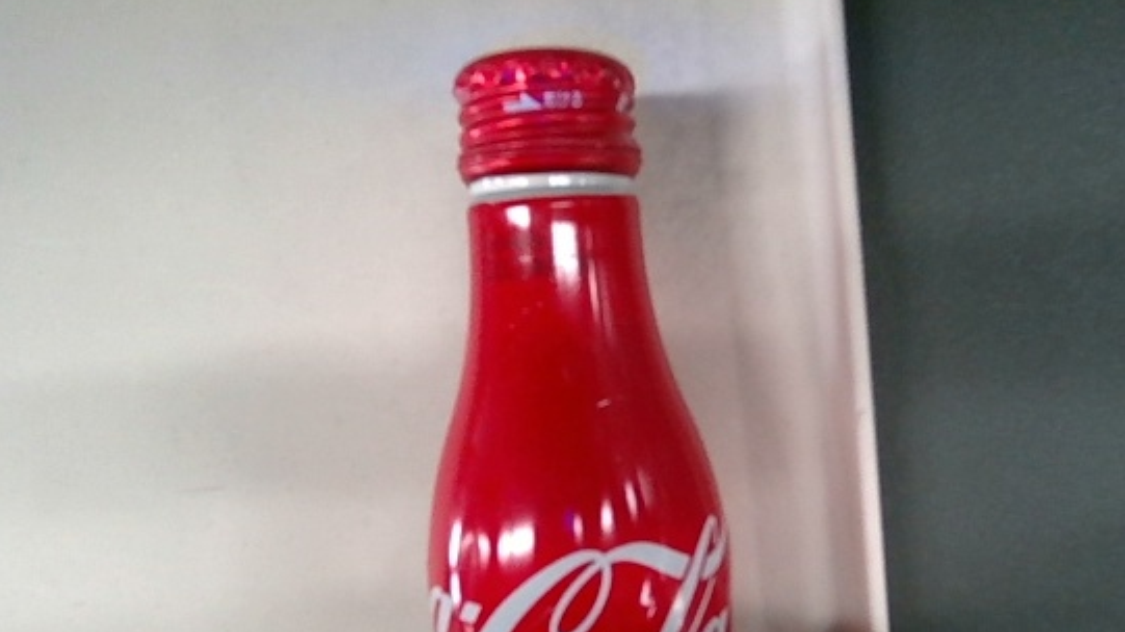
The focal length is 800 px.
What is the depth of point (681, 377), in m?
0.163
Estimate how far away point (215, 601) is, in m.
0.185
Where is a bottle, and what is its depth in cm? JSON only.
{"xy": [574, 560], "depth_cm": 11.3}
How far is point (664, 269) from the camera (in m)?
0.159
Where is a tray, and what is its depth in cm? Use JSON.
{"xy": [192, 348], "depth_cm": 17.3}
